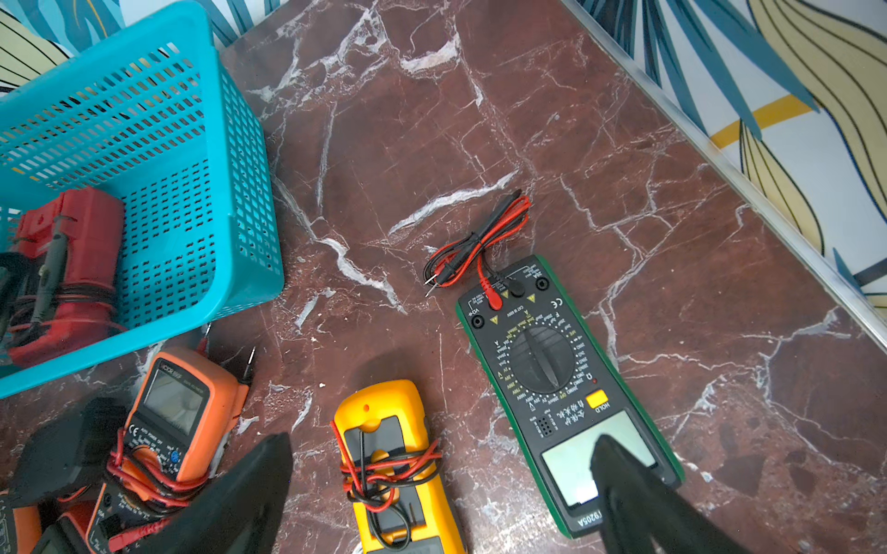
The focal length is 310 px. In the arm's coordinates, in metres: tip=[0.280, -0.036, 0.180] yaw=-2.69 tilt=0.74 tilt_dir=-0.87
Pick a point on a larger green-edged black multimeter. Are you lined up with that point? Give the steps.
Larger green-edged black multimeter: pixel (565, 395)
Going straight down, the gripper lands at: (481, 392)
Error right in the picture ≈ 0.060 m
Error up in the picture ≈ 0.003 m
Picture right, in the arm's axes = (cos(yaw), sin(yaw)) = (cos(-2.69), sin(-2.69)) = (-0.900, -0.436)
Picture up, in the arm's axes = (-sin(yaw), cos(yaw)) = (0.436, -0.900)
Move = error right * picture right + error up * picture up = 0.060 * (-0.900, -0.436) + 0.003 * (0.436, -0.900) = (-0.053, -0.029) m
Target = tip + move = (0.280, -0.036) + (-0.053, -0.029) = (0.227, -0.065) m
Length of the move = sqrt((-0.053)^2 + (-0.029)^2) = 0.060 m
Lined up (within 0.02 m)? 0.060 >= 0.02, so no
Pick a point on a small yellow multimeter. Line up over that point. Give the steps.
Small yellow multimeter: pixel (395, 493)
Going straight down, the gripper lands at: (481, 392)
Error right in the picture ≈ -0.058 m
Error up in the picture ≈ -0.061 m
Picture right, in the arm's axes = (cos(yaw), sin(yaw)) = (cos(-2.69), sin(-2.69)) = (-0.900, -0.436)
Picture up, in the arm's axes = (-sin(yaw), cos(yaw)) = (0.436, -0.900)
Move = error right * picture right + error up * picture up = -0.058 * (-0.900, -0.436) + (-0.061) * (0.436, -0.900) = (0.026, 0.080) m
Target = tip + move = (0.280, -0.036) + (0.026, 0.080) = (0.306, 0.044) m
Length of the move = sqrt(0.026^2 + 0.080^2) = 0.084 m
Lined up already (within 0.02 m)? 0.084 >= 0.02, so no
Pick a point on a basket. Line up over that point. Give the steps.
Basket: pixel (136, 122)
Going straight down, the gripper lands at: (481, 392)
Error right in the picture ≈ -0.351 m
Error up in the picture ≈ 0.246 m
Picture right, in the arm's axes = (cos(yaw), sin(yaw)) = (cos(-2.69), sin(-2.69)) = (-0.900, -0.436)
Picture up, in the arm's axes = (-sin(yaw), cos(yaw)) = (0.436, -0.900)
Move = error right * picture right + error up * picture up = -0.351 * (-0.900, -0.436) + 0.246 * (0.436, -0.900) = (0.423, -0.068) m
Target = tip + move = (0.280, -0.036) + (0.423, -0.068) = (0.703, -0.104) m
Length of the move = sqrt(0.423^2 + (-0.068)^2) = 0.428 m
Lined up already (within 0.02 m)? 0.428 >= 0.02, so no
